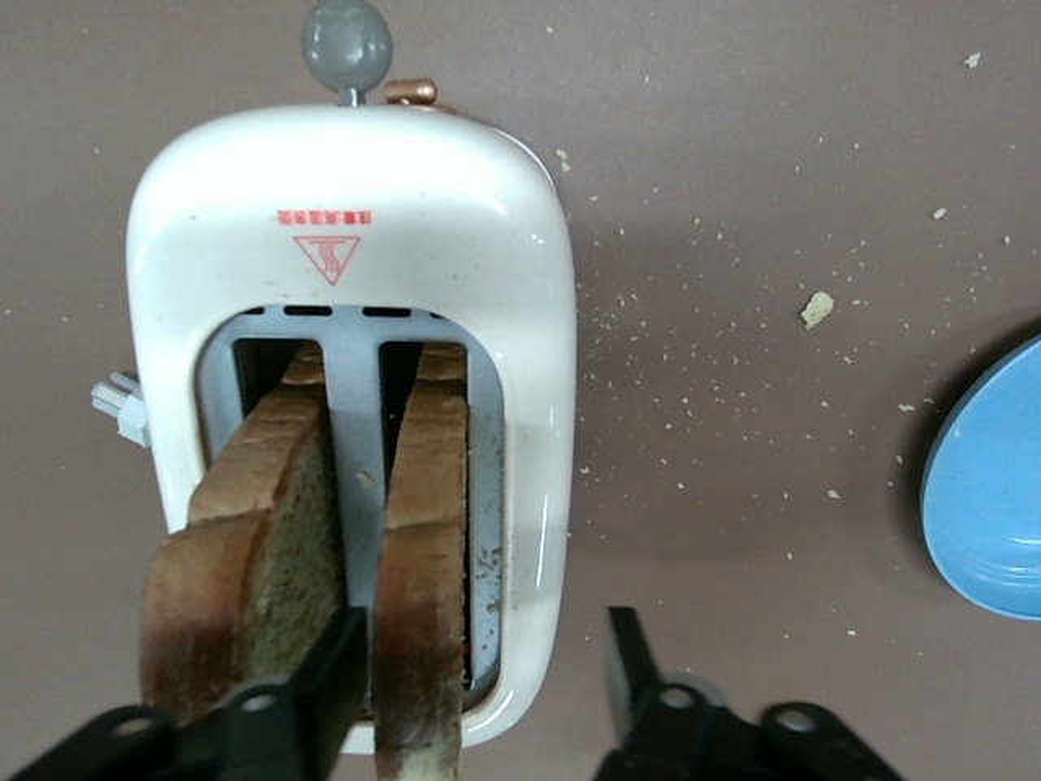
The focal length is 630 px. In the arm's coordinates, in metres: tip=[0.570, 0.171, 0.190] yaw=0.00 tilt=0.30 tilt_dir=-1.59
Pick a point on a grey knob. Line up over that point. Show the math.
Grey knob: at (345, 41)
Going straight down, the gripper lands at: (493, 550)
Error right in the image: about -0.034 m
Error up in the image: about 0.145 m
Image right, in the arm's axes = (cos(yaw), sin(yaw)) = (cos(0.00), sin(0.00)) = (1.000, 0.000)
Image up, in the arm's axes = (-sin(yaw), cos(yaw)) = (0.000, 1.000)
Move = error right * image right + error up * image up = -0.034 * (1.000, 0.000) + 0.145 * (0.000, 1.000) = (-0.034, 0.145) m
Target = tip + move = (0.570, 0.171) + (-0.034, 0.145) = (0.536, 0.316) m
Distance to move = sqrt((-0.034)^2 + 0.145^2) = 0.149 m
Already lined up (within 0.02 m)? 0.149 >= 0.02, so no
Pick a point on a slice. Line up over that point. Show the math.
Slice: at (417, 614)
Going straight down, the gripper lands at: (493, 550)
Error right in the image: about -0.011 m
Error up in the image: about 0.030 m (measured in the arm's xy plane; from this camera angle, the point appears below the landing spot)
Image right, in the arm's axes = (cos(yaw), sin(yaw)) = (cos(0.00), sin(0.00)) = (1.000, 0.000)
Image up, in the arm's axes = (-sin(yaw), cos(yaw)) = (0.000, 1.000)
Move = error right * image right + error up * image up = -0.011 * (1.000, 0.000) + 0.030 * (0.000, 1.000) = (-0.011, 0.030) m
Target = tip + move = (0.570, 0.171) + (-0.011, 0.030) = (0.559, 0.201) m
Distance to move = sqrt((-0.011)^2 + 0.030^2) = 0.032 m
Already lined up (within 0.02 m)? 0.032 >= 0.02, so no
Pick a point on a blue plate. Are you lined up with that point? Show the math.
Blue plate: at (981, 488)
Going straight down, the gripper lands at: (493, 550)
Error right in the image: about 0.281 m
Error up in the image: about -0.075 m (measured in the arm's xy plane; from this camera angle, the point appears above the landing spot)
Image right, in the arm's axes = (cos(yaw), sin(yaw)) = (cos(0.00), sin(0.00)) = (1.000, 0.000)
Image up, in the arm's axes = (-sin(yaw), cos(yaw)) = (0.000, 1.000)
Move = error right * image right + error up * image up = 0.281 * (1.000, 0.000) + (-0.075) * (0.000, 1.000) = (0.281, -0.075) m
Target = tip + move = (0.570, 0.171) + (0.281, -0.075) = (0.851, 0.096) m
Distance to move = sqrt(0.281^2 + (-0.075)^2) = 0.291 m
Lined up (within 0.02 m)? 0.291 >= 0.02, so no
